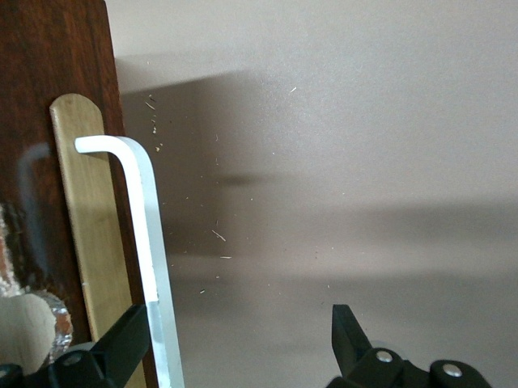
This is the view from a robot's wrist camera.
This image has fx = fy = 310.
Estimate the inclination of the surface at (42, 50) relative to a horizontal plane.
About 85°.

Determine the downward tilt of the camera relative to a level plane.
About 70°.

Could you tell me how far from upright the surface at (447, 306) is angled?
About 90°.

